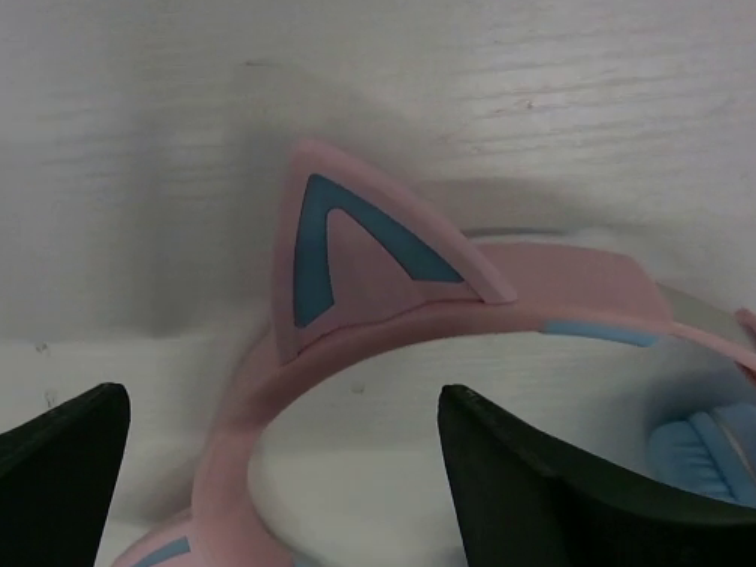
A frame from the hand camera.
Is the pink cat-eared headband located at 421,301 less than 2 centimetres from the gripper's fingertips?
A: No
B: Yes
A
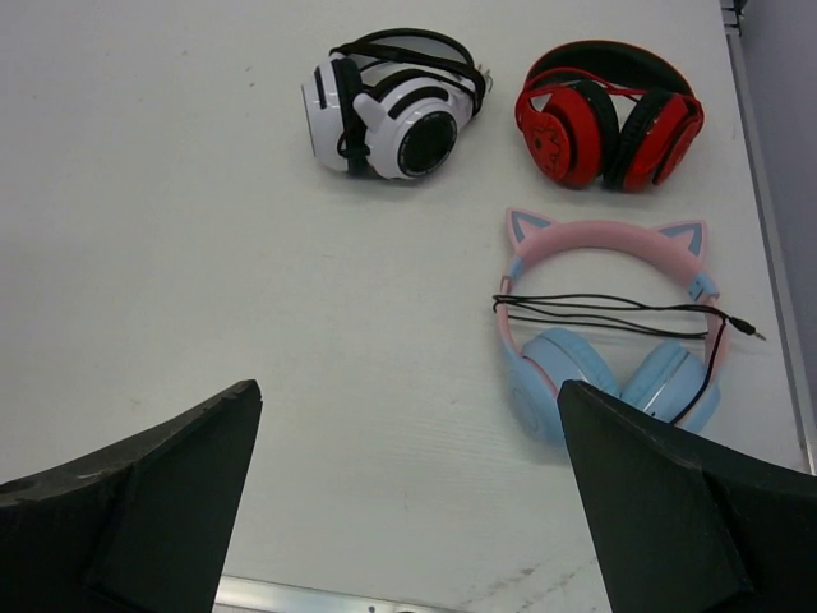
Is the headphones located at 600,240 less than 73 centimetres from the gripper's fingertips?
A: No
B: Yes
B
